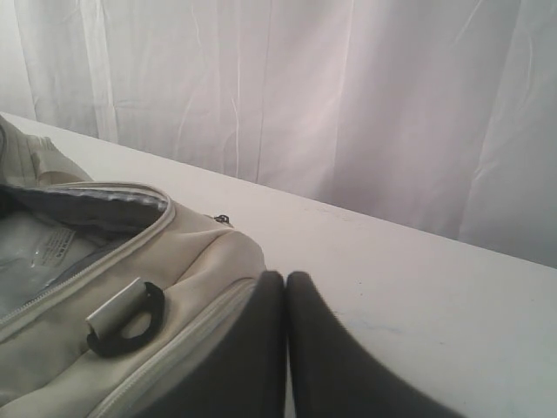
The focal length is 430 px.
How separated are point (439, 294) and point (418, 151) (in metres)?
0.271

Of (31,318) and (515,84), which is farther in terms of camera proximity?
(515,84)

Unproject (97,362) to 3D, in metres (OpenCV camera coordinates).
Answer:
(-0.097, 0.093, 0.235)

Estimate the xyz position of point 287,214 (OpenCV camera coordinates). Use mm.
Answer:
(18, 40, 747)

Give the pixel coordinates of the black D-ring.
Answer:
(126, 327)

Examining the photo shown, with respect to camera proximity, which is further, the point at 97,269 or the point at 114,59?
the point at 114,59

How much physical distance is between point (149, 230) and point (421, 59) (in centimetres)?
55.5

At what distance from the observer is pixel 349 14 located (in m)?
0.707

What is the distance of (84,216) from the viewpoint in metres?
0.422

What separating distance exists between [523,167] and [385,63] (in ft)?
0.921

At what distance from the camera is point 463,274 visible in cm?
64.1

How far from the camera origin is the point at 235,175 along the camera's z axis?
948 millimetres

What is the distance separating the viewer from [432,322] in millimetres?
542

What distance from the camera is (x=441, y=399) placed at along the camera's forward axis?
1.447 feet

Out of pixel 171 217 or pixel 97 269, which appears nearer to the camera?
pixel 97 269

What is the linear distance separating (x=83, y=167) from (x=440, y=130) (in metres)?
0.659

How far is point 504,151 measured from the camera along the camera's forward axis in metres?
0.704

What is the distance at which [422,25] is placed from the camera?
0.666 metres
